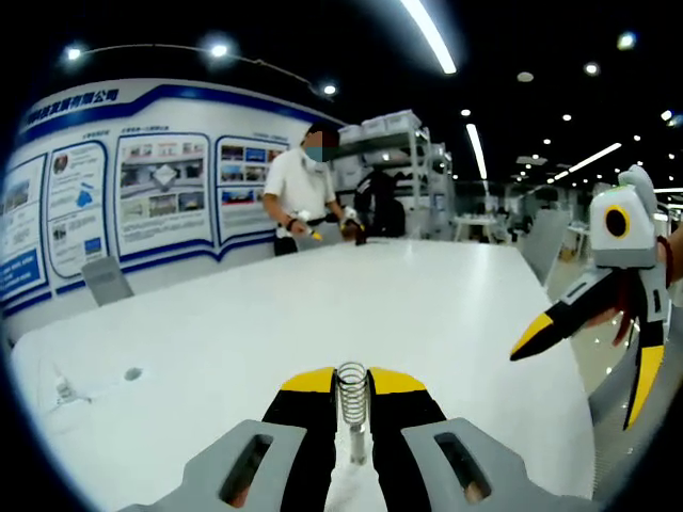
1. Please tell me whether the held spring near x=352, y=398 or the spot at x=496, y=208 is farther from the camera.
The spot at x=496, y=208
2. how far away is the spot at x=261, y=249 from the camera in this shot
About 2.35 meters
3. How far back from the lens is the spot at x=258, y=342?
About 0.37 meters
4. What's the z-distance of the spot at x=326, y=252 from the camera?
About 1.23 meters
5. Does the spot at x=411, y=222 fall at a range of less than 5.8 meters from the camera?
Yes
6. What is the depth value of the spot at x=370, y=122?
About 2.22 meters
7. Let me know the depth of the spot at x=229, y=216.
About 1.98 meters
